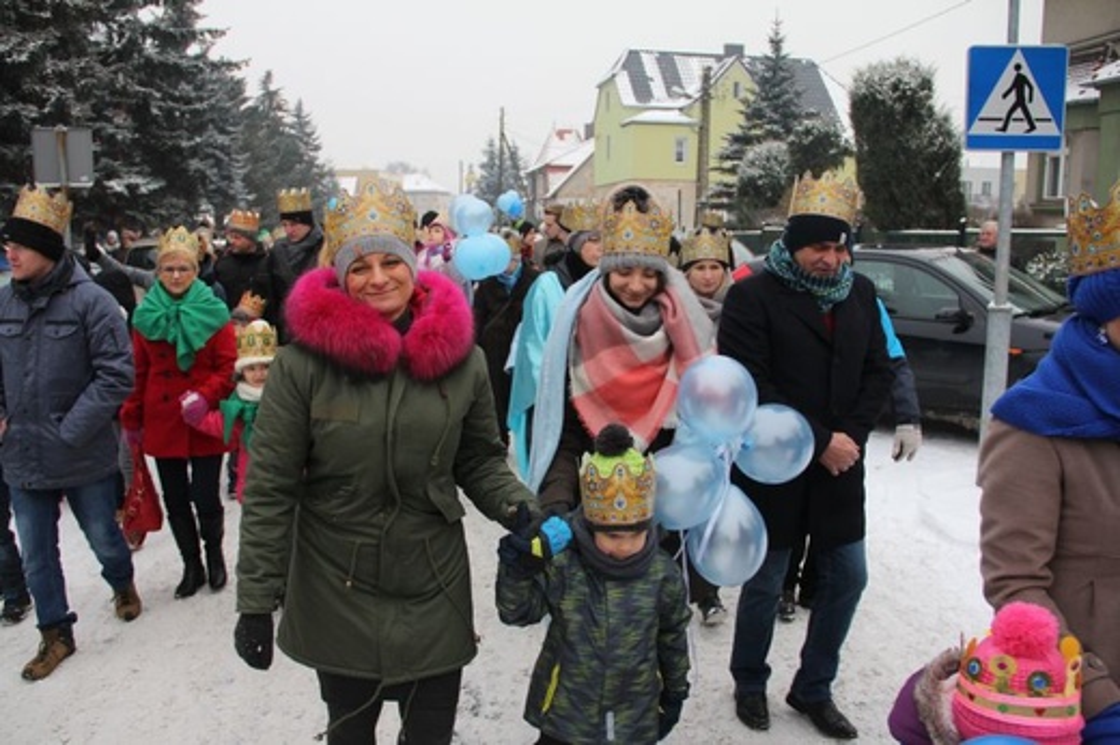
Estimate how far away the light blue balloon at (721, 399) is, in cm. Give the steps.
Edges: (716, 353), (716, 445)
Physical size ≈ 32.2 cm
Size in pixels = 445 − 353 = 92 px
Focal length ≈ 960 px
Depth = focal length × physical size ÷ size in pixels = 960 × 32.2 ÷ 92 = 336.0 cm
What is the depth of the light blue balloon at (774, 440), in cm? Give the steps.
Edges: (774, 404), (774, 485)
Physical size ≈ 29.5 cm
Size in pixels = 485 − 404 = 81 px
Depth = focal length × physical size ÷ size in pixels = 960 × 29.5 ÷ 81 = 349.6 cm
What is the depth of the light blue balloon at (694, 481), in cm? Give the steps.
Edges: (687, 443), (687, 529)
Physical size ≈ 29.4 cm
Size in pixels = 529 − 443 = 86 px
Depth = focal length × physical size ÷ size in pixels = 960 × 29.4 ÷ 86 = 328.2 cm
